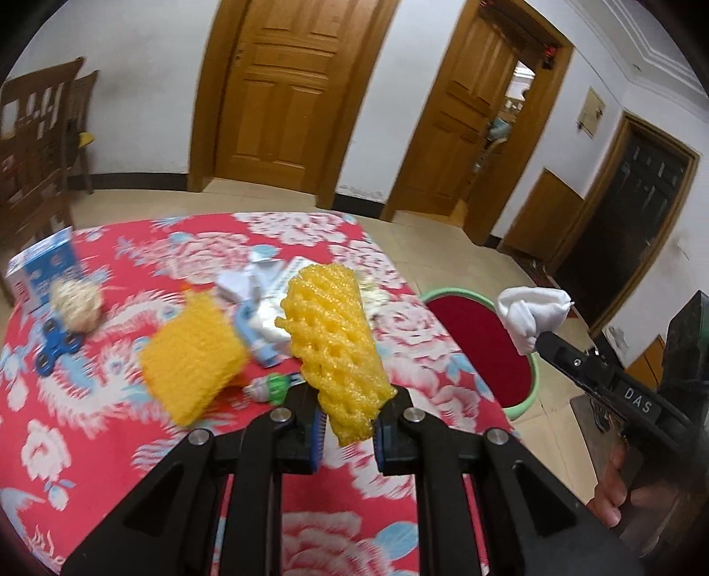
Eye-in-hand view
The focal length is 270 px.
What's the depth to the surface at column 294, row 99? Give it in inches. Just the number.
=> 55.4
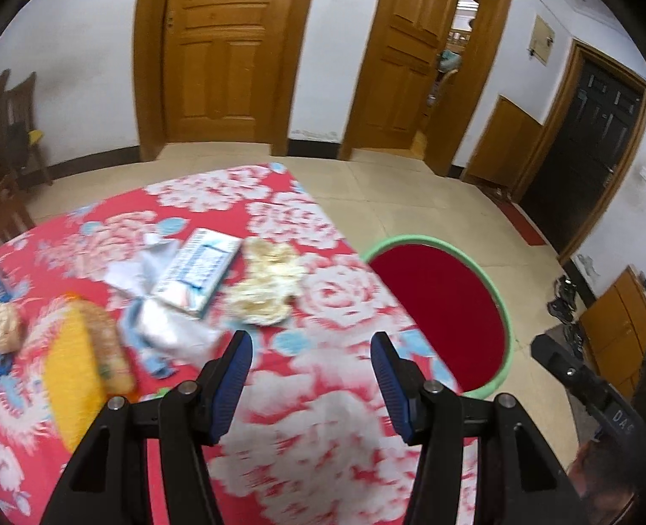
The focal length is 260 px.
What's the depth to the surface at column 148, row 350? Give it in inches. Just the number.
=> 6.1
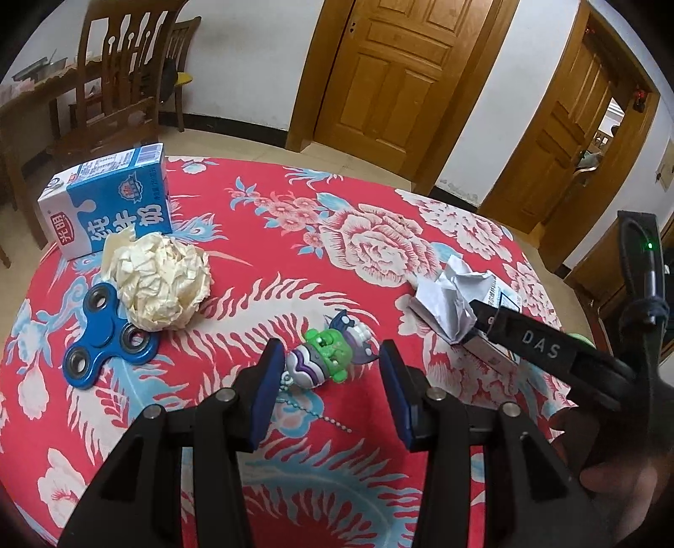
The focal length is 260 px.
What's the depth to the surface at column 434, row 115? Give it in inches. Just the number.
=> 52.4
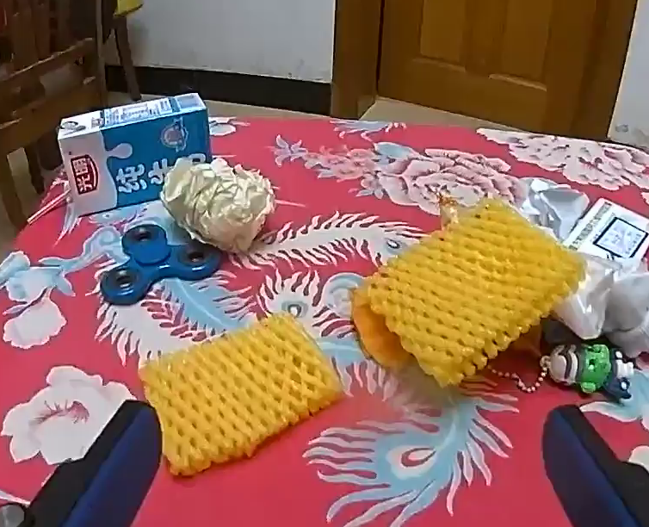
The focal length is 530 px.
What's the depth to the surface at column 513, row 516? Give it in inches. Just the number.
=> 7.3
